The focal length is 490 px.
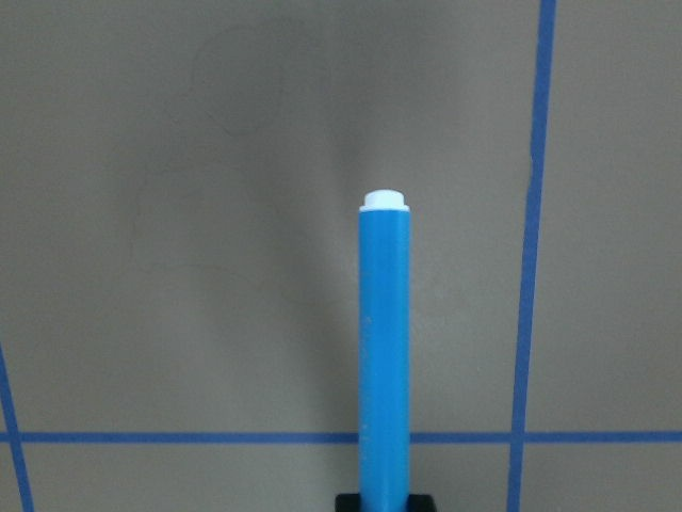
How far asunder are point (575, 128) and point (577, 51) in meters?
0.048

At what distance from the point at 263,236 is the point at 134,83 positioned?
0.443 feet

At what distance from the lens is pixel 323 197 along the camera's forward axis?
34.6 cm

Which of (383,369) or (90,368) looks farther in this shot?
(90,368)

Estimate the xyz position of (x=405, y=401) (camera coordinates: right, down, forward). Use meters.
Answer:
(0.019, 0.043, 0.143)

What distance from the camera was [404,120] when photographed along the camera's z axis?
0.329 m

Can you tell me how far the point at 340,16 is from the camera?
1.035 ft

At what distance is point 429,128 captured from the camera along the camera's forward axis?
0.329 metres

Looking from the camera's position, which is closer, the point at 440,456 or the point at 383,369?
the point at 383,369

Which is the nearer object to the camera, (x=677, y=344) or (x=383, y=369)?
(x=383, y=369)

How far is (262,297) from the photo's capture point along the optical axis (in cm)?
36.7

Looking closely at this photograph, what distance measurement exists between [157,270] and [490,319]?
0.819ft

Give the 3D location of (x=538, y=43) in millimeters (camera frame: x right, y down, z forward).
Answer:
(125, -134, 311)

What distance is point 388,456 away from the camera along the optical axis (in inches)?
5.54

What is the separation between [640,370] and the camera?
14.23 inches

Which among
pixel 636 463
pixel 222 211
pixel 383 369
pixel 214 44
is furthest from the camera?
pixel 636 463

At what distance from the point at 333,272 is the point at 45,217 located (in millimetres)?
217

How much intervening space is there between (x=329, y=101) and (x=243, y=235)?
0.112 m

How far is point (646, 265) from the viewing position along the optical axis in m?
0.342

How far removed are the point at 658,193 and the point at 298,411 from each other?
0.303 meters

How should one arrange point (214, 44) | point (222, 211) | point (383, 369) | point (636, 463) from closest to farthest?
point (383, 369)
point (214, 44)
point (222, 211)
point (636, 463)

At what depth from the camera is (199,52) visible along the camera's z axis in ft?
1.072

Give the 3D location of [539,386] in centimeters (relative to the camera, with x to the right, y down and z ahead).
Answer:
(15.0, 10.0, 37.0)
